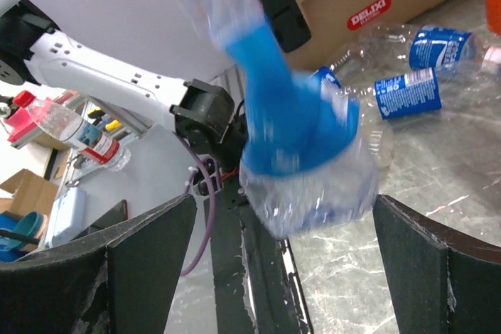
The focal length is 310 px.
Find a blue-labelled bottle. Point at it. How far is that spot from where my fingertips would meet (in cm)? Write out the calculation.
Where the fingertips would meet: at (284, 201), depth ≈ 14.9 cm
Blue-labelled bottle: at (394, 48), depth ≈ 45.7 cm
Forward = object depth - fingertip depth = 45.7 - 14.9 = 30.8 cm
Right of the fingertips ≈ 15.1 cm
Down from the fingertips ≈ -18.8 cm
Distance = √(forward² + right² + down²) = √(30.8² + 15.1² + (-18.8)²) = 39.1 cm
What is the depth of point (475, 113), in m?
0.391
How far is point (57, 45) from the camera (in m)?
0.399
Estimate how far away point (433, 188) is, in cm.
36.2
